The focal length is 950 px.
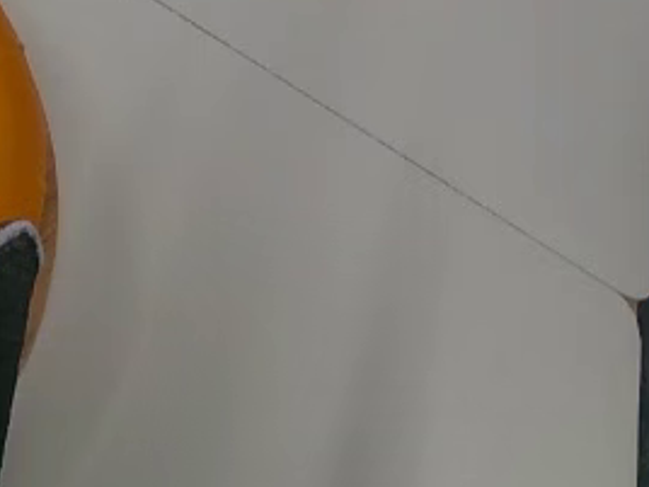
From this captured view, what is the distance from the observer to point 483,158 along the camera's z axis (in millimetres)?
335

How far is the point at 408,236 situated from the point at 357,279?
0.029 meters

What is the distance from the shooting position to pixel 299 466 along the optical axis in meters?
0.247

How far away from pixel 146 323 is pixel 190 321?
0.041 feet

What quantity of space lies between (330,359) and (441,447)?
0.135ft

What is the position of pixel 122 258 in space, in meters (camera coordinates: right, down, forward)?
(-0.053, 0.003, 0.244)

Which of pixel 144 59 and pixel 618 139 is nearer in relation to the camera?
pixel 144 59

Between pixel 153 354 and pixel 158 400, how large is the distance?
12 millimetres

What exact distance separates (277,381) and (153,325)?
0.121 feet

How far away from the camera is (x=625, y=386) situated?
33.0 centimetres

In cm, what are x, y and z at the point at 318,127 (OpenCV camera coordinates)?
(-0.2, -3.8, 29.9)

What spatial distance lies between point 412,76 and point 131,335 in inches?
5.95

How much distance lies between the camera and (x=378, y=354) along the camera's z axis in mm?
276

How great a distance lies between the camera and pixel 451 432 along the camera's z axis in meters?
0.278

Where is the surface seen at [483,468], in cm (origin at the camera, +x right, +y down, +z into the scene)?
(4.5, 6.4, 27.9)

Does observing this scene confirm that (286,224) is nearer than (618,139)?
Yes

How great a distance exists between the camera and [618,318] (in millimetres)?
343

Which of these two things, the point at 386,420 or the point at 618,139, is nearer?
the point at 386,420

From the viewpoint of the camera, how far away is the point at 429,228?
12.12 inches

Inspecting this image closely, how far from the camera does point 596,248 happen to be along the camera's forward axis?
350mm

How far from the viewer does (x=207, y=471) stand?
0.232 metres
